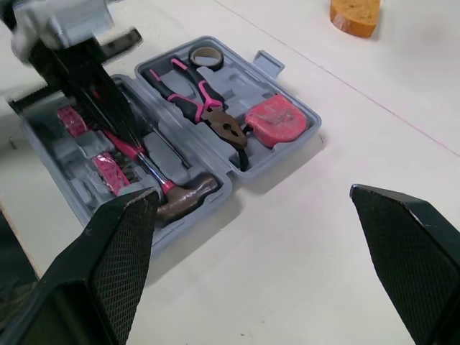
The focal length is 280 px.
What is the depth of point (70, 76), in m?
0.230
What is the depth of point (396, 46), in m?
0.414
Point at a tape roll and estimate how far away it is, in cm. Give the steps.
Pixel: (208, 57)
Endpoints: (189, 55), (223, 60)
Size in pixels = sqrt((223 - 189)^2 + (60 - 55)^2) = 34 px
Physical size: about 4.3 cm
Depth = focal length * physical size / size in pixels = 280 * 4.3 / 34 = 35.4 cm
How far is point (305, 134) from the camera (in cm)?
28.6
